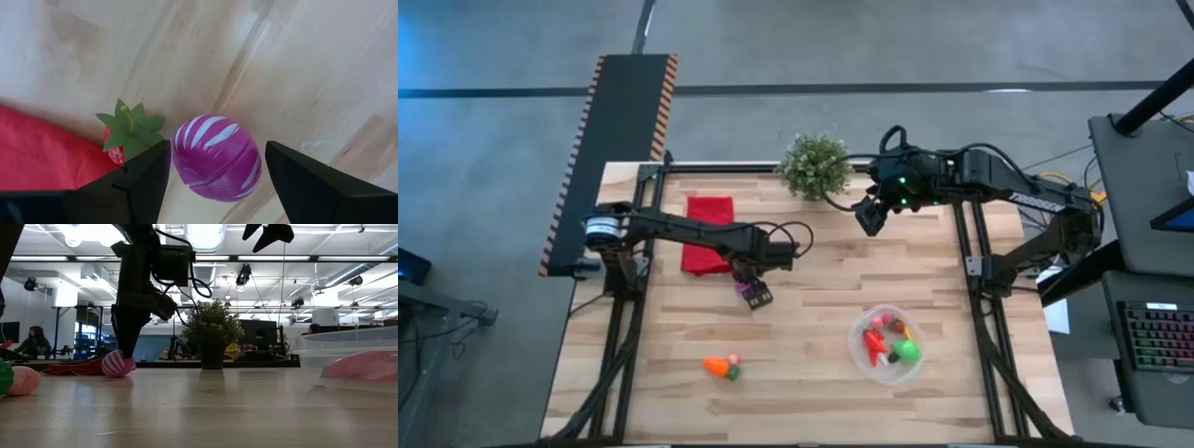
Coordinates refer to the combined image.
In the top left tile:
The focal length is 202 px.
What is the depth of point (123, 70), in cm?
13.3
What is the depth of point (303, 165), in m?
0.074
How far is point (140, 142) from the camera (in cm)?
13.4
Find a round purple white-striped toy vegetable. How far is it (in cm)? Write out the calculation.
Location: (214, 157)
Edge pixels: (193, 117), (240, 200)
Apparent size = sqrt((240 - 193)^2 + (200 - 117)^2) = 95 px
Physical size: about 5.4 cm
Distance from the camera = focal length * physical size / apparent size = 202 * 5.4 / 95 = 11.5 cm
